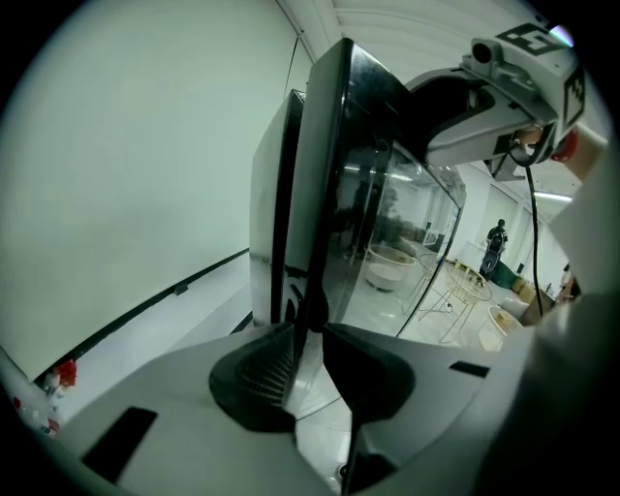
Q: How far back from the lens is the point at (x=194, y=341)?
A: approx. 52.5 cm
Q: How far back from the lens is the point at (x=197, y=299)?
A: approx. 65.6 cm
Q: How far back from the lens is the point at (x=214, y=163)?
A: approx. 61.1 cm
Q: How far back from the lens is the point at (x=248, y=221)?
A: approx. 101.8 cm
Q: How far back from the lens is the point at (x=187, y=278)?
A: approx. 70.2 cm
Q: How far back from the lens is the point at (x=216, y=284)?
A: approx. 79.7 cm
